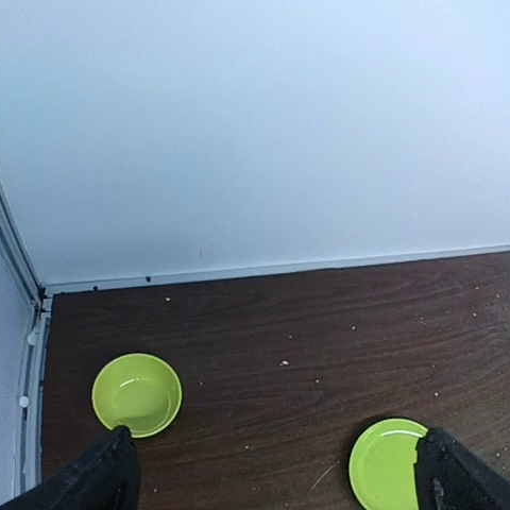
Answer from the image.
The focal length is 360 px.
Q: How far must the arm move sideways so the gripper is aligned with the green plate located at (x=384, y=457) (inches)?
A: right: 5.8
Q: how far left or right do the fingers have to go to be in line with the green bowl located at (x=138, y=388)
Use inches.
A: left: 7.2
Q: Along the line the hand is pointing, how far ahead of the fingertips does the green bowl located at (x=138, y=388) lie (inches)? Number only.
A: 10.5
Q: How much more forward travel do the fingers need to be level with the green plate located at (x=384, y=457) (inches)? Number only.
A: 8.6
Q: Looking through the gripper camera, what's the vertical distance between the gripper's aim line and the green plate located at (x=384, y=457) (inches)?
A: down: 12.8
